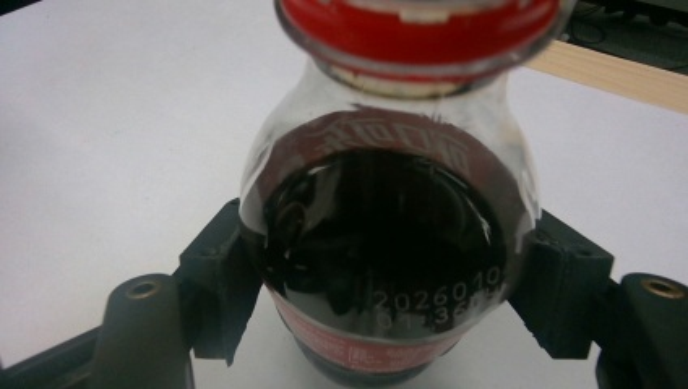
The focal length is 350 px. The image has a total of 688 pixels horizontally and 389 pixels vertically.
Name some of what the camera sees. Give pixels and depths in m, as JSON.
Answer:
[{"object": "cola bottle", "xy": [390, 243], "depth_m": 0.064}]

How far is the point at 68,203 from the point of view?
20.9 centimetres

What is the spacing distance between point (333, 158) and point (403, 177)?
0.013 meters

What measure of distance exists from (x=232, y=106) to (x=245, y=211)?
202mm

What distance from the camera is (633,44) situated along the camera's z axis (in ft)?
4.204

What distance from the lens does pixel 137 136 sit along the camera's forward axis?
0.798 feet

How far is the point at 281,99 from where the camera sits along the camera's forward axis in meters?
0.261

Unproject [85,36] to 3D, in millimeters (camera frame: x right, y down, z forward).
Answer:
(-247, -151, 335)

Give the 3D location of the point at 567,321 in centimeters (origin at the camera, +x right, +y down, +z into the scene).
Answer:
(4.7, 2.7, 7.3)

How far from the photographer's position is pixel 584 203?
0.191m

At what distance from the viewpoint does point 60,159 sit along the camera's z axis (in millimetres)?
233

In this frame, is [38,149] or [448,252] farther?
[38,149]

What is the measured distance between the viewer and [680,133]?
0.722 feet

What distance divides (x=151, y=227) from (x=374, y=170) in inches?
6.86

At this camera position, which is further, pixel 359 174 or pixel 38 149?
pixel 38 149

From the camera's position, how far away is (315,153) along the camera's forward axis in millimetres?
68

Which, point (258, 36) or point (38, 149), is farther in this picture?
point (258, 36)
